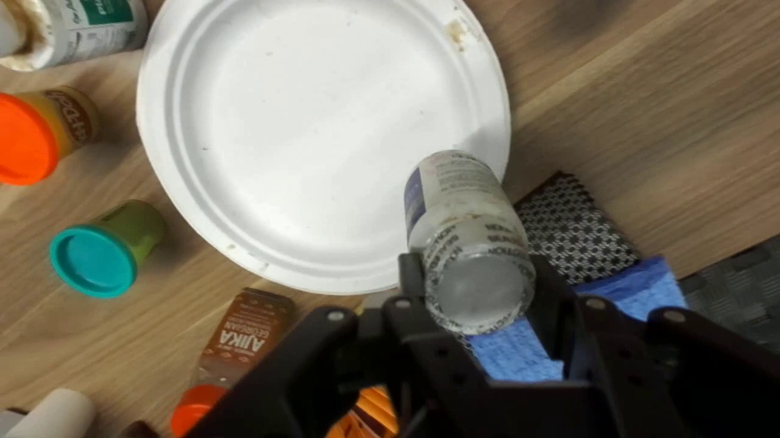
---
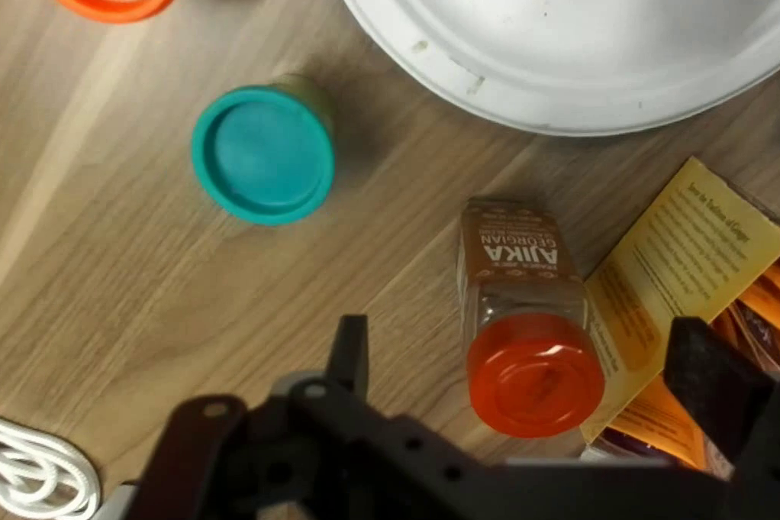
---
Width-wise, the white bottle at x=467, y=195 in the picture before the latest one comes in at 0.04 metres.
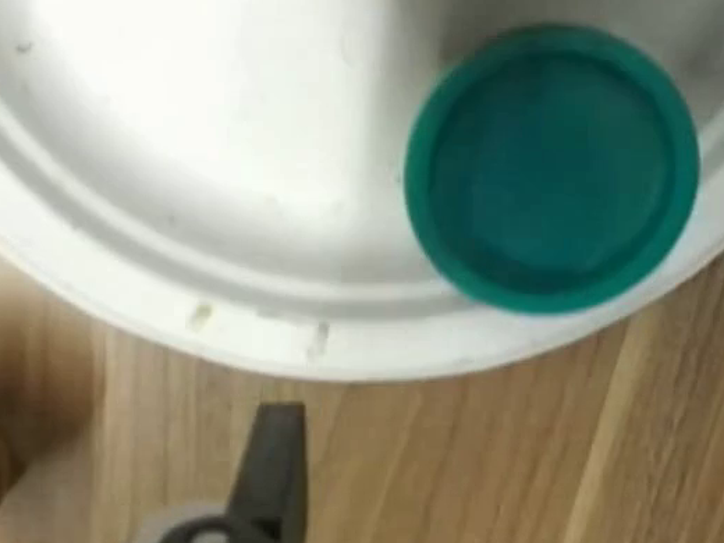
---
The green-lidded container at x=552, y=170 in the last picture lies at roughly 0.18 metres from the camera.
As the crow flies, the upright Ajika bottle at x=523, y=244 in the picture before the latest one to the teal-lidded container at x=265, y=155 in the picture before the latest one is 0.10 metres.
